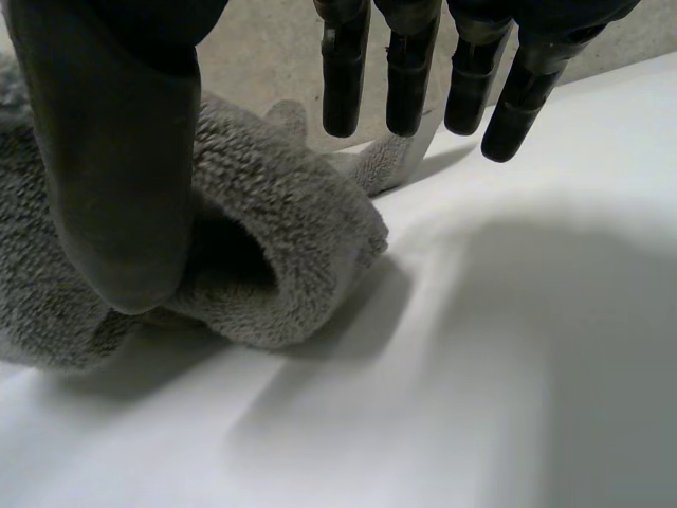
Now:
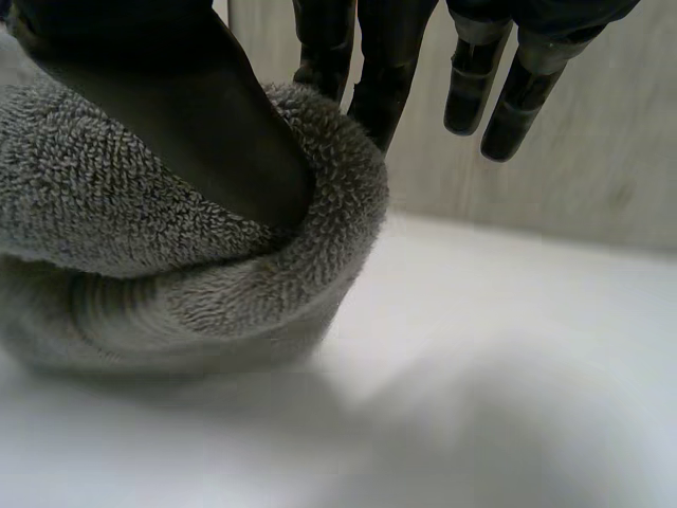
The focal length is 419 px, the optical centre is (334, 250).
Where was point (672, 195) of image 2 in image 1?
out of view
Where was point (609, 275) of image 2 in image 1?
[625, 79]
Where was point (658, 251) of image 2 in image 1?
[653, 43]
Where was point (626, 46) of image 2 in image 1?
out of view
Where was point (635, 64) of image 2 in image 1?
out of view
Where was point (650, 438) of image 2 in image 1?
out of view
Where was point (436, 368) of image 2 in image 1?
[548, 189]
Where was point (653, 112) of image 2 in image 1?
out of view
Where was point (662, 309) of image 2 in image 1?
out of view
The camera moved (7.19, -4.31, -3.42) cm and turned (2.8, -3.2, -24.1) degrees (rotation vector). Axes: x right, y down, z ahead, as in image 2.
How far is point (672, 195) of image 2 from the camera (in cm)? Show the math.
Same point in image 1: out of view, so can't triangulate
Depth by eye ≈ 50.9 cm
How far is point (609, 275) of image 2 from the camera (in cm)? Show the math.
Same point in image 1: (625, 79)
Lens distortion: small
Corrected for the turn = (625, 79) rotated by (-2.8, 3.2, 24.1) degrees = (700, 237)
Parallax in x = 700 − 609 = 91 px
Pixels from centre = 700 − 334 = 366 px
Depth = (focal length × move right − pixels from centre × move ahead) / parallax = (419 × 7.19 − 366 × (-3.42)) / 91 = (3012.61 − (-1251.72)) / 91 = 4264.33 / 91 = 46.9 cm
